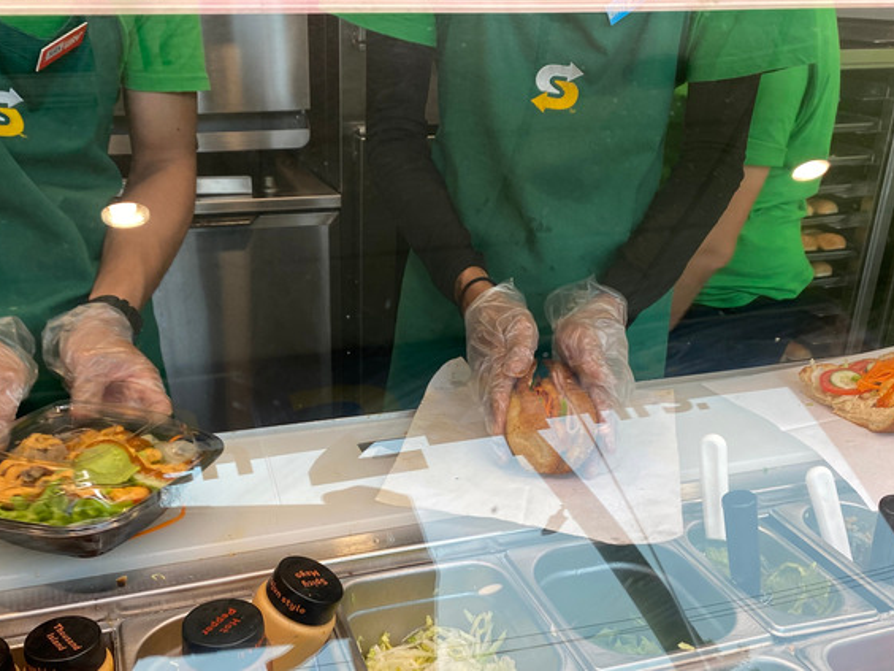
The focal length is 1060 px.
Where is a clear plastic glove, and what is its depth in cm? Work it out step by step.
Location: (500, 348)
Opposite edges: (495, 433), (503, 283)
Apparent span = sqrt((503 - 495)**2 + (433 - 283)**2) = 150 px
Physical span ~ 15.9 cm
Distance = focal length * physical span / apparent span = 1060 * 15.9 / 150 = 112.4 cm
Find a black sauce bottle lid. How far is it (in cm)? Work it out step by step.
Location: (222, 627)
Opposite edges: (181, 633), (262, 619)
Apparent span = sqrt((262 - 181)**2 + (633 - 619)**2) = 82 px
Physical span ~ 5.7 cm
Distance = focal length * physical span / apparent span = 1060 * 5.7 / 82 = 73.7 cm
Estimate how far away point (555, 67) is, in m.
1.12
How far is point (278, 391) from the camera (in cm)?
127.9
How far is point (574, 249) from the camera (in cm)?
122.9
